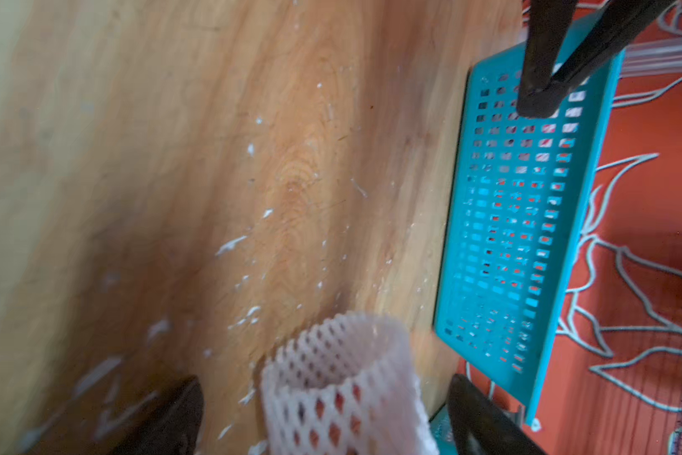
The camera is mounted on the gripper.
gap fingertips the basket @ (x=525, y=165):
247mm
